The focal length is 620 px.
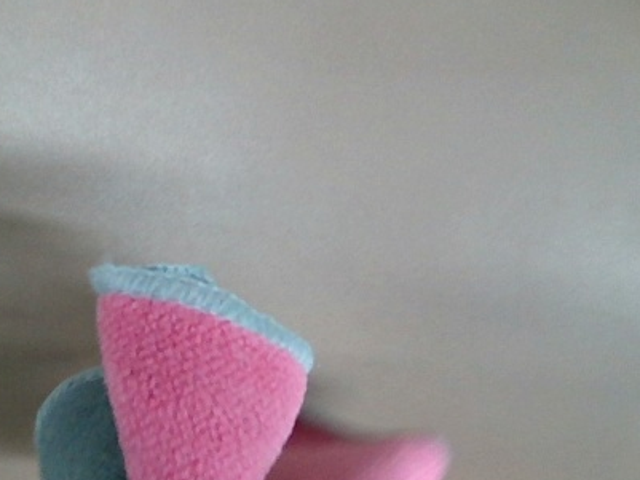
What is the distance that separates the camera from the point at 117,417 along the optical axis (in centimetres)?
10.9

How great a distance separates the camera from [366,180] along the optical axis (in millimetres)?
323

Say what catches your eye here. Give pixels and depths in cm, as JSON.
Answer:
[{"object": "cloth", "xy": [201, 452], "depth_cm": 10.4}]

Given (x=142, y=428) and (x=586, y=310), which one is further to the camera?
(x=586, y=310)

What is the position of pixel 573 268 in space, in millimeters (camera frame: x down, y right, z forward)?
(17, 152, 387)

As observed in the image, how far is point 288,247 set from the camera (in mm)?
309

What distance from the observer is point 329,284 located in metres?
0.320

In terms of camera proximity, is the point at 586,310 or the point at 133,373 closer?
the point at 133,373

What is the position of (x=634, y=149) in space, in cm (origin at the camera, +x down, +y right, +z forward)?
(-5.6, 19.2, 39.7)

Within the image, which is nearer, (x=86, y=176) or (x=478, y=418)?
(x=86, y=176)

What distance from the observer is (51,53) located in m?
0.254

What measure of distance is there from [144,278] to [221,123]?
18.4 cm

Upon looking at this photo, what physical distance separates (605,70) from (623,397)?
0.208 metres

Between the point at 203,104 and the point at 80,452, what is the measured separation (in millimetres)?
168

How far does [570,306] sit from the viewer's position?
38.9 centimetres

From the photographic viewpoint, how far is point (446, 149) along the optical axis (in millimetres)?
340

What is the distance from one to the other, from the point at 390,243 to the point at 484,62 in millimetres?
112

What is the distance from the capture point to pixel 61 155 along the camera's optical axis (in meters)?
0.260
